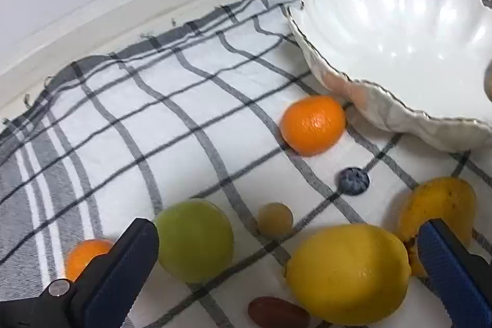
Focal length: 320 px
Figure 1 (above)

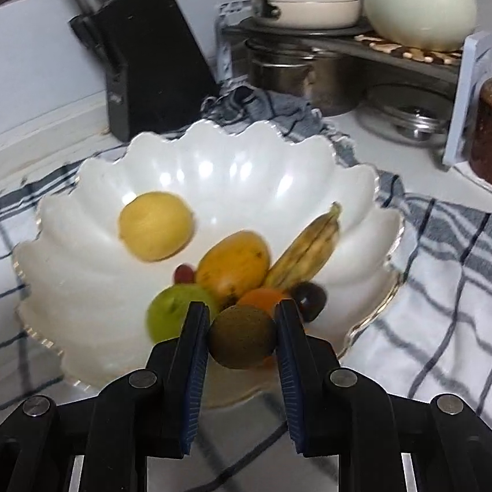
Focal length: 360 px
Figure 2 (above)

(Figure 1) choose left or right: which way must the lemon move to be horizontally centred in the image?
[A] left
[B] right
[A]
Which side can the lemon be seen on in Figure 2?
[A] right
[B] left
[B]
